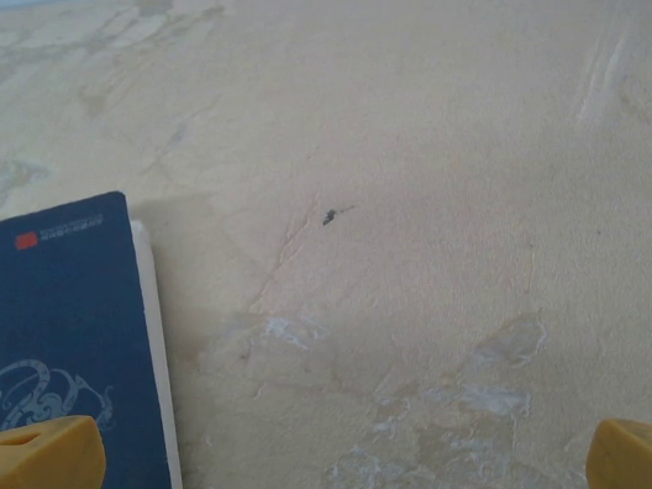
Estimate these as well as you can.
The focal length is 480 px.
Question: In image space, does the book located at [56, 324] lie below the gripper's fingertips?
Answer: no

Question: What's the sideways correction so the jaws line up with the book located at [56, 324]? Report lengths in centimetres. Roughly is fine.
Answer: 10 centimetres left

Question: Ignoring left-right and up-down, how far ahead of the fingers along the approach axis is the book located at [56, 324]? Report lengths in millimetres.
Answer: 64 millimetres

